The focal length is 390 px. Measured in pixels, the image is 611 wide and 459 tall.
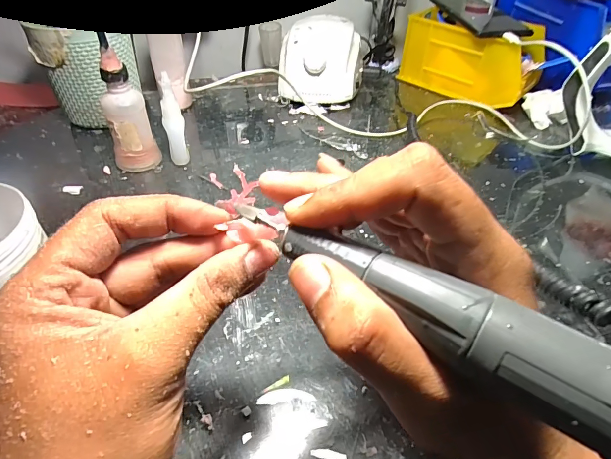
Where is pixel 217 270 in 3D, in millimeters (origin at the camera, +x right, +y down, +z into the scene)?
(-34, 16, 151)

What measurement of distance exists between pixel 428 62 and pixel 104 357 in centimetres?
54.1

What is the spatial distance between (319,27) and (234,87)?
5.50 inches

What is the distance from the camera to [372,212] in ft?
0.41

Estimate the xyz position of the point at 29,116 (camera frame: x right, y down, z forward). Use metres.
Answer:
(-0.324, -0.132, 0.455)

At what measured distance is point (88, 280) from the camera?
0.14 m

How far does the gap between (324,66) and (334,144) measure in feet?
0.38

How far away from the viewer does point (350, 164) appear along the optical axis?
1.362ft

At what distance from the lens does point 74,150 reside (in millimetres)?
409

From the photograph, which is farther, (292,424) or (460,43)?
(460,43)

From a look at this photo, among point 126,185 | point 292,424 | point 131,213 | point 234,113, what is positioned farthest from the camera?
point 234,113

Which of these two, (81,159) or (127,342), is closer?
(127,342)

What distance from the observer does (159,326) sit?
135mm

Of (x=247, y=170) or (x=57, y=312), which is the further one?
(x=247, y=170)

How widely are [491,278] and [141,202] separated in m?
0.13

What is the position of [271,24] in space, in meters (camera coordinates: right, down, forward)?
(-0.046, -0.277, 0.521)

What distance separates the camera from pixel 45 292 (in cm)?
13.1

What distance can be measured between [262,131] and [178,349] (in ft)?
1.17

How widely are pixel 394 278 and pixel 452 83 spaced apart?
48.7 cm

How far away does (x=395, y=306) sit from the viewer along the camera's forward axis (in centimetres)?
11.9

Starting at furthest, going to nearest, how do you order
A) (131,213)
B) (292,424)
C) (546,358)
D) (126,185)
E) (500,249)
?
(126,185) → (292,424) → (131,213) → (500,249) → (546,358)

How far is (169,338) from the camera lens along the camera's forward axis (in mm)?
134

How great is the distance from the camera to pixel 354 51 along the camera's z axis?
491mm
